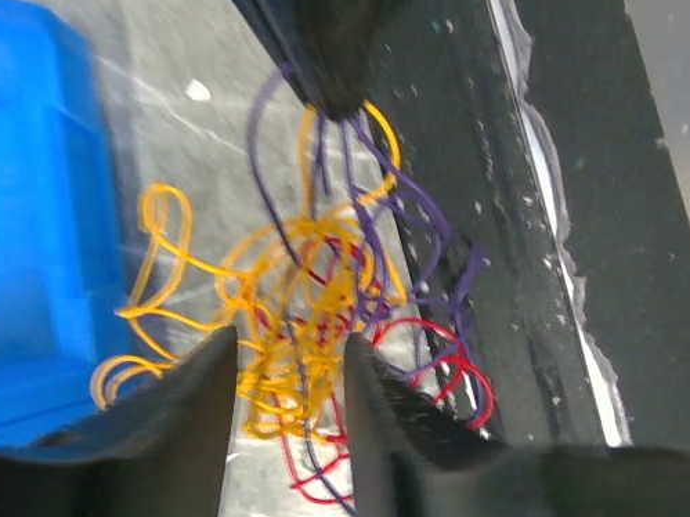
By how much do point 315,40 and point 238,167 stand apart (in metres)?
0.140

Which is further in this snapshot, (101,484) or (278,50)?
(278,50)

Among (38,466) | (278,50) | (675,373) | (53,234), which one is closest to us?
(38,466)

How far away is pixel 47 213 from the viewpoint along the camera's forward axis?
202mm

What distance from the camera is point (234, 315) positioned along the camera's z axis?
0.829ft

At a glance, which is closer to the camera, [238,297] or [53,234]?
[53,234]

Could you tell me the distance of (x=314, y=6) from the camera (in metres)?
0.112

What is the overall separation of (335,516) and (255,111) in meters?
0.194

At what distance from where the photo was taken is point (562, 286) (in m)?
0.243

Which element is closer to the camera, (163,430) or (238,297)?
(163,430)

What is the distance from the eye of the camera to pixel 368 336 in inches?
9.80

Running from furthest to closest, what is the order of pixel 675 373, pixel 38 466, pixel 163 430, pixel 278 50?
pixel 675 373
pixel 278 50
pixel 163 430
pixel 38 466

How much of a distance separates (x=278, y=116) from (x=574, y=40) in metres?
0.133

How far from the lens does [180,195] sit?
0.836 feet

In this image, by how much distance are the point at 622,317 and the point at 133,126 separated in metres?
0.239

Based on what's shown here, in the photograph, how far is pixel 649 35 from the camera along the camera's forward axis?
240 millimetres

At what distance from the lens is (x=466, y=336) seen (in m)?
0.246

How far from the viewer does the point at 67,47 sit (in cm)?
21.3

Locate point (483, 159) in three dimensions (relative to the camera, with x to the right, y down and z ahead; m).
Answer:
(0.061, -0.044, 0.247)

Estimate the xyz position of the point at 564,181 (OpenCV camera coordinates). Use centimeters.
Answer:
(9.5, -3.3, 24.0)

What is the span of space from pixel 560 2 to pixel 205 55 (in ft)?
0.525

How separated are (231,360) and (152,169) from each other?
157 mm

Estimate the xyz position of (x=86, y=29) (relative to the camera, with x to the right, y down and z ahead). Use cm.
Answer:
(-12.6, -11.1, 25.8)
